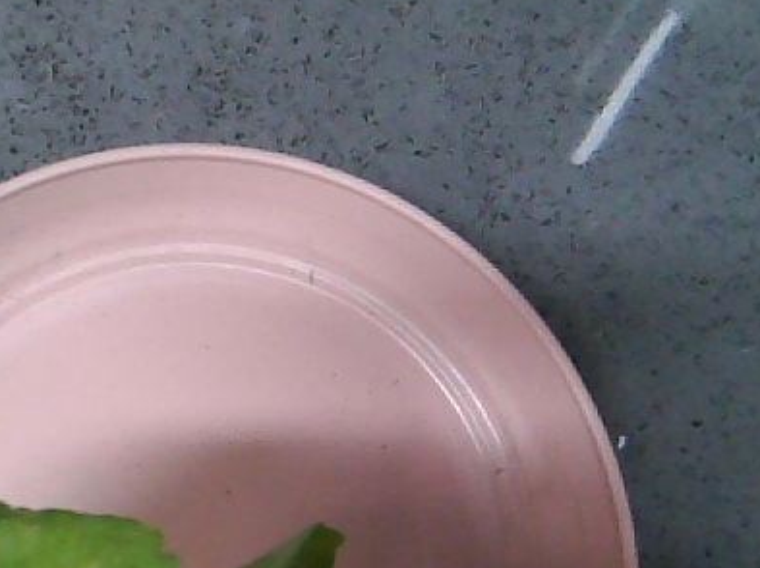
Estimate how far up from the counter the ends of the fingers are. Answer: Approx. 119 millimeters.
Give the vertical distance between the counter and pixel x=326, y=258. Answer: Approx. 17 millimeters.
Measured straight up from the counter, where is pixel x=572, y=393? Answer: Approx. 28 millimeters.
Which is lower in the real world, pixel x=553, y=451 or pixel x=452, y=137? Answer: Pixel x=452, y=137.
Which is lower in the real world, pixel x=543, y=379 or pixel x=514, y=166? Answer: Pixel x=514, y=166.
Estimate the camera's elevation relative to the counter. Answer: Approx. 243 millimeters.
